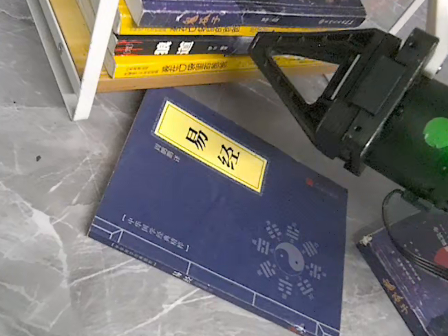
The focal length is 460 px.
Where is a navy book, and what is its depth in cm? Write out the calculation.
Pixel: (213, 208)
Opposite edges: (119, 156), (343, 261)
Size in pixels = √((343 − 119)² + (261 − 156)²) = 247 px
Real size ≈ 18.5 cm
Distance = focal length × real size / size in pixels = 460 × 18.5 / 247 = 34.5 cm
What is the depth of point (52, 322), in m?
0.267
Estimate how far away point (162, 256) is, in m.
0.299
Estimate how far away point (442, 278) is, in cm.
37.5
